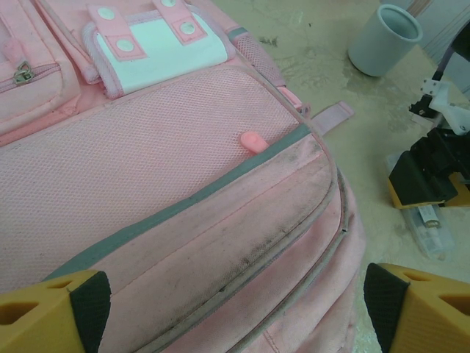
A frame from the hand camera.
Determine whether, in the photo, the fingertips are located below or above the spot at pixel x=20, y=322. above
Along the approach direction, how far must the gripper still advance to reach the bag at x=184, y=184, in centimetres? 9.4cm
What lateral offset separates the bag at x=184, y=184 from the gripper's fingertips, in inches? 1.3in to the left
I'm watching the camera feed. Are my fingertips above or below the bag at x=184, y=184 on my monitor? below
